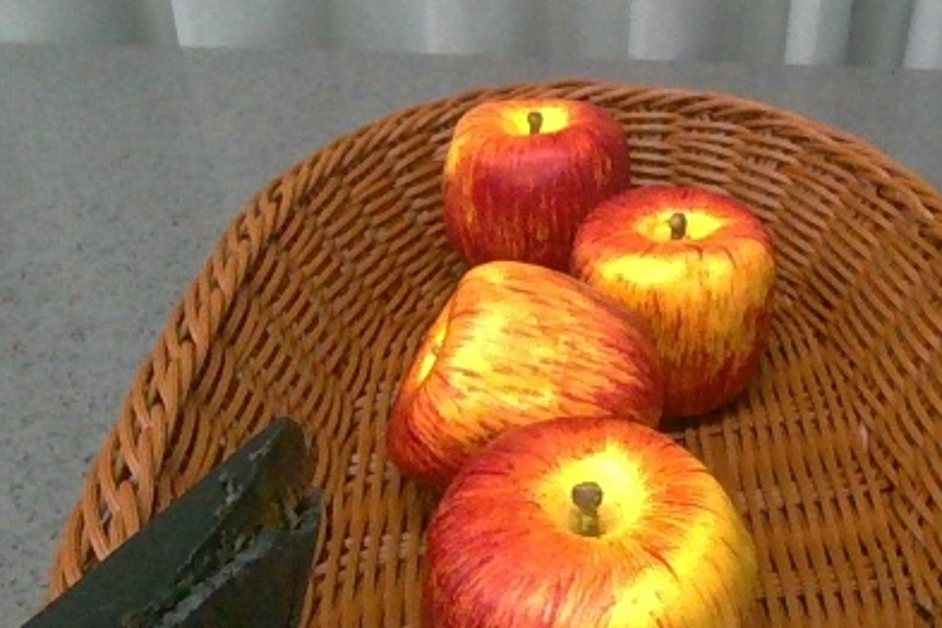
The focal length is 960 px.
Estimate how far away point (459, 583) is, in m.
0.180
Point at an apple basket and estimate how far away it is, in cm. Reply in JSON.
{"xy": [909, 454], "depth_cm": 28.3}
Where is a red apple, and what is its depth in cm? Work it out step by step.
Position in the image: (681, 255)
Edge pixels: (630, 191), (751, 377)
Span in the image = √((751 − 630)² + (377 − 191)²) = 222 px
Physical span ≈ 7.2 cm
Distance = focal length × physical span / span in the image = 960 × 7.2 / 222 = 31.1 cm
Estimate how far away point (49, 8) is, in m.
0.640
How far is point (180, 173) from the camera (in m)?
0.479
